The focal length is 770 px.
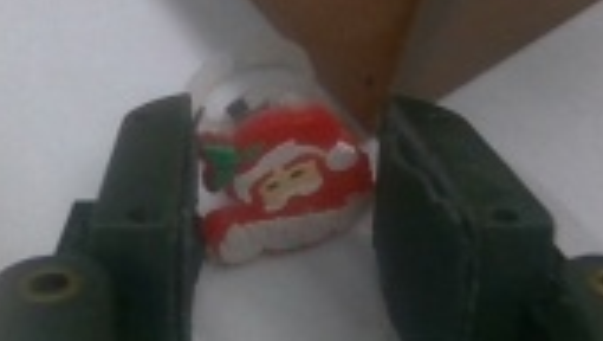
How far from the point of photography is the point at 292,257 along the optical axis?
0.107 meters

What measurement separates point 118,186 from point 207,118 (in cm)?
1.8

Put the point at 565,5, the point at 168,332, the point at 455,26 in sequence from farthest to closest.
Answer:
the point at 565,5 > the point at 455,26 > the point at 168,332

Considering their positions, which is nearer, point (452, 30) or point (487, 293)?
point (487, 293)

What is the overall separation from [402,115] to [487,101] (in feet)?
0.137

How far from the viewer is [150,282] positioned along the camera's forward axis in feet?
0.224

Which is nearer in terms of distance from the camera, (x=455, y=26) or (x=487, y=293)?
(x=487, y=293)

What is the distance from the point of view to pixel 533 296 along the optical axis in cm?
7.1

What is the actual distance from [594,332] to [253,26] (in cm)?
8.1

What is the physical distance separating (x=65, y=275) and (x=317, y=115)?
0.033m

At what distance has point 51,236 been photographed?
10.9 centimetres

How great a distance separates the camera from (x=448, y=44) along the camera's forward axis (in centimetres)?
10.6

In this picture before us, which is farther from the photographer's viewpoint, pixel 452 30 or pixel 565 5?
pixel 565 5

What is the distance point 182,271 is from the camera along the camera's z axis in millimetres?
71

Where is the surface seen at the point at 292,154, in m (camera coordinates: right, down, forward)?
(-0.001, -0.002, 0.085)

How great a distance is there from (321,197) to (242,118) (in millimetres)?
14

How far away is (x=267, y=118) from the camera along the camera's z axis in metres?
0.083

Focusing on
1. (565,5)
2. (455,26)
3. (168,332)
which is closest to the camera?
(168,332)

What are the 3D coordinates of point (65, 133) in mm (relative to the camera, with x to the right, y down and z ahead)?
(-37, -6, 117)

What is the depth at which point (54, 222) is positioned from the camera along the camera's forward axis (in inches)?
4.33

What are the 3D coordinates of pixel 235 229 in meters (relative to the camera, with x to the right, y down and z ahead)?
(-0.008, 0.007, 0.090)

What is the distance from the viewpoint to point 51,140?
0.116 meters
